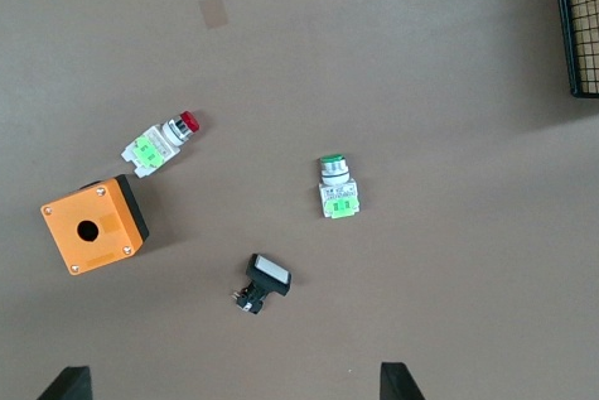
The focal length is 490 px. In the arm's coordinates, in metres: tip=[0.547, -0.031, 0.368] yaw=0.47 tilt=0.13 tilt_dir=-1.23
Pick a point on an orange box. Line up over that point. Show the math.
Orange box: pixel (96, 223)
Going straight down, the gripper lands at: (266, 173)
Offset right in the image ~ -0.165 m
Offset up in the image ~ -0.034 m
Image right, in the arm's axes = (cos(yaw), sin(yaw)) = (cos(0.47), sin(0.47)) = (0.892, 0.453)
Image up, in the arm's axes = (-sin(yaw), cos(yaw)) = (-0.453, 0.892)
Move = offset right * image right + offset up * image up = -0.165 * (0.892, 0.453) + (-0.034) * (-0.453, 0.892) = (-0.132, -0.105) m
Goal = tip + move = (0.547, -0.031) + (-0.132, -0.105) = (0.415, -0.136) m
Length of the move = sqrt((-0.132)**2 + (-0.105)**2) = 0.169 m
Already lined up (within 0.02 m)? 0.169 >= 0.02, so no
